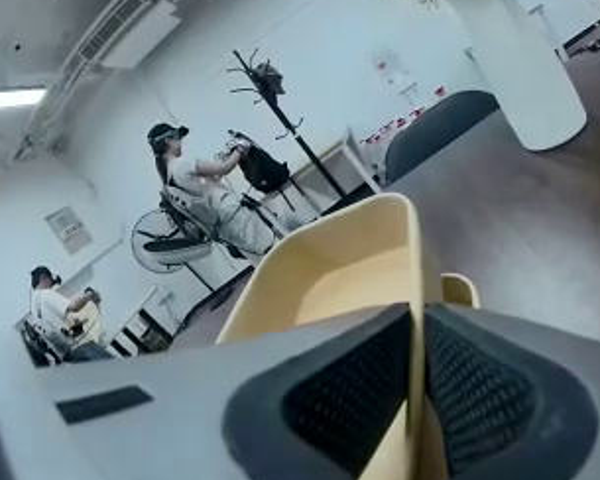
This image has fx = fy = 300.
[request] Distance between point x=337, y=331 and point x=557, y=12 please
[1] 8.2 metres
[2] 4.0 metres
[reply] [2]
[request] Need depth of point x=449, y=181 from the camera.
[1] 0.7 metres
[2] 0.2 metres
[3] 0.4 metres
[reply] [3]
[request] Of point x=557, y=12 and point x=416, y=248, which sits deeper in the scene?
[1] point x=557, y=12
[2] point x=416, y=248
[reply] [1]
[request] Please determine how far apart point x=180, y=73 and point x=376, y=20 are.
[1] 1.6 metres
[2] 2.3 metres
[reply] [2]
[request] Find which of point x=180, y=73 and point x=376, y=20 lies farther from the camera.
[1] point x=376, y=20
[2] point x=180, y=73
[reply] [2]
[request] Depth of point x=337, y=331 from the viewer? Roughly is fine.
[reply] 0.1 metres
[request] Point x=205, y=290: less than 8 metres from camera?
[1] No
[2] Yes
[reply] [2]
